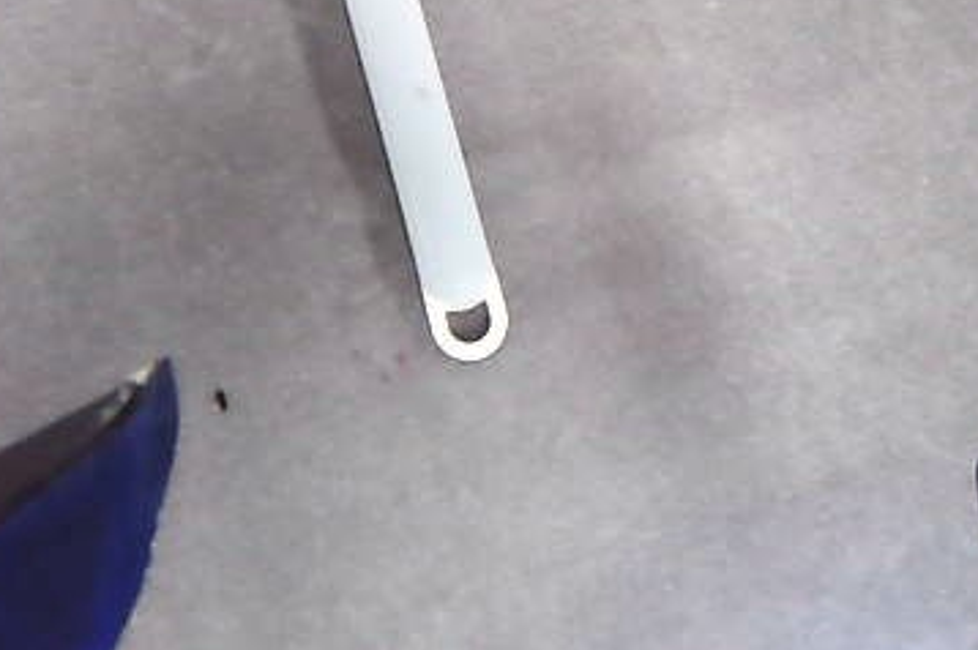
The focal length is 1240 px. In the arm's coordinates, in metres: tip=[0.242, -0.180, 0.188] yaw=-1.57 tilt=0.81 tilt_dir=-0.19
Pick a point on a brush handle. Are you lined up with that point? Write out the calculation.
Brush handle: at (386, 17)
Spot straight below the gripper: (453, 583)
Gap right in the picture ≈ -0.025 m
Gap up in the picture ≈ 0.137 m
Picture right, in the arm's axes = (cos(yaw), sin(yaw)) = (cos(-1.57), sin(-1.57)) = (0.001, -1.000)
Picture up, in the arm's axes = (-sin(yaw), cos(yaw)) = (1.000, 0.001)
Move = gap right * picture right + gap up * picture up = -0.025 * (0.001, -1.000) + 0.137 * (1.000, 0.001) = (0.137, 0.025) m
Goal = tip + move = (0.242, -0.180) + (0.137, 0.025) = (0.379, -0.155) m
Length of the move = sqrt(0.137^2 + 0.025^2) = 0.139 m
Lined up (within 0.02 m)? 0.139 >= 0.02, so no
